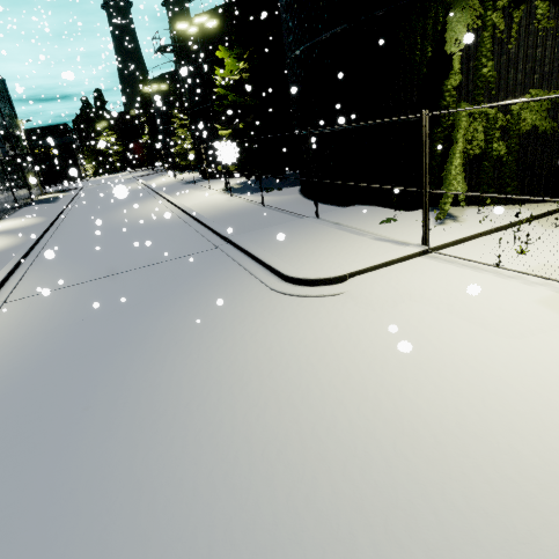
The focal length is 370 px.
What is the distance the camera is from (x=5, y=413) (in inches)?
214

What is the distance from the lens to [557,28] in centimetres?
945

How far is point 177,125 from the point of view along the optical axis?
44.5m

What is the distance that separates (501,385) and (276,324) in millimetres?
3531

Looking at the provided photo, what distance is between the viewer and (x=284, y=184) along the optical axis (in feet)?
75.8

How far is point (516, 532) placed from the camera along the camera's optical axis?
10.8 ft

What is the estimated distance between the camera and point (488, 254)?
28.0 ft

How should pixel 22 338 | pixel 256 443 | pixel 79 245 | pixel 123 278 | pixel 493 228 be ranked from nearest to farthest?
pixel 256 443 → pixel 22 338 → pixel 493 228 → pixel 123 278 → pixel 79 245

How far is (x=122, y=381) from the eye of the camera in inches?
231

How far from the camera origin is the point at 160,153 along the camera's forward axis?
2313 inches

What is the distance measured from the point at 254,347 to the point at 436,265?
14.9 feet

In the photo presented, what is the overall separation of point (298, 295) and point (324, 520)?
4847mm

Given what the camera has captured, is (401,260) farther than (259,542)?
Yes

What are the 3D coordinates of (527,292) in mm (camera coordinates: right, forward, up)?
(4191, 6760, -202)

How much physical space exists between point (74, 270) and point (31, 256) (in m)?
4.33

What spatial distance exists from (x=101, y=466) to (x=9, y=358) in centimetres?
433

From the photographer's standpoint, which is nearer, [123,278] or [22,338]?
[22,338]

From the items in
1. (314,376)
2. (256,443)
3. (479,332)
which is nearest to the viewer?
(256,443)

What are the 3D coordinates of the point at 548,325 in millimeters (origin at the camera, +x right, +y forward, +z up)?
(3956, 5930, -675)

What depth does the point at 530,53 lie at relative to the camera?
9.79 m

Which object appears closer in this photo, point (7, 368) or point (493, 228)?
point (7, 368)

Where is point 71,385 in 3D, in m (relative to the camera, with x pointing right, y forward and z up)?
(-3.46, 5.90, -1.76)

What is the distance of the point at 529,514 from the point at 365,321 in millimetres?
3583
